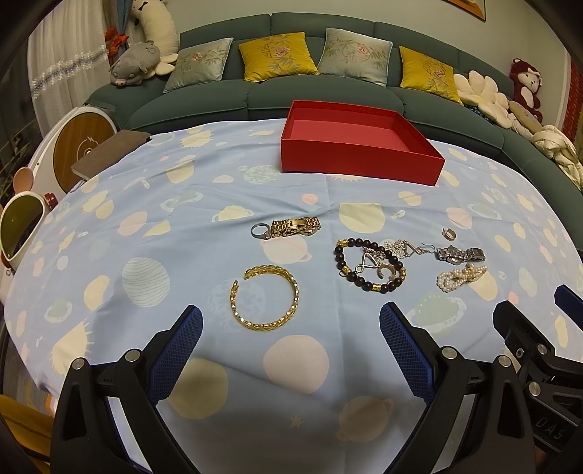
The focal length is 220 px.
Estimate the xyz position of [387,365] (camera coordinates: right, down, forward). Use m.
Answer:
(0.070, 0.088, 0.138)

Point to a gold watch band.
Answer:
[295,226]

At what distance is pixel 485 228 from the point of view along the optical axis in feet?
0.76

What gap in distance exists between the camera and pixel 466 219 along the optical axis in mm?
242

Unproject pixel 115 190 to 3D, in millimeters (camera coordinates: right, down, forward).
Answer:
(-313, -96, 299)

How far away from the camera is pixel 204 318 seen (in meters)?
0.17

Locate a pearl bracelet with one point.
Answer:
[461,277]

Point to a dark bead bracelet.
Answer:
[370, 268]

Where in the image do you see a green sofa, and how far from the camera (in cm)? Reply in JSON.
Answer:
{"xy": [328, 91], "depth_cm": 80.9}

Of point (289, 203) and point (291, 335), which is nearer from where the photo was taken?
point (291, 335)

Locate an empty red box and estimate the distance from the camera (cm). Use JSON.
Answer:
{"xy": [361, 160], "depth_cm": 27.7}

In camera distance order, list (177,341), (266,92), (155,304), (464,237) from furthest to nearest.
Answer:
1. (266,92)
2. (464,237)
3. (155,304)
4. (177,341)

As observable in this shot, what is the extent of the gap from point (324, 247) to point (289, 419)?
152 millimetres

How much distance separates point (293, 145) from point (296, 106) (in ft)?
0.76

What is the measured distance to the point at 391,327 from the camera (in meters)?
0.10

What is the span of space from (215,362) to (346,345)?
0.320 ft

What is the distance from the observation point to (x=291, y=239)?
22.1 cm

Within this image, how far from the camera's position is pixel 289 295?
0.18 meters

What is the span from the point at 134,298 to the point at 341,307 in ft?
0.59

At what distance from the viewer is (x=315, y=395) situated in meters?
0.13

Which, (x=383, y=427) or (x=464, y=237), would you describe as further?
(x=464, y=237)

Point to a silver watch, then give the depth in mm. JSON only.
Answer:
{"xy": [461, 253], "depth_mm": 204}

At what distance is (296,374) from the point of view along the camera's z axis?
13.9 cm
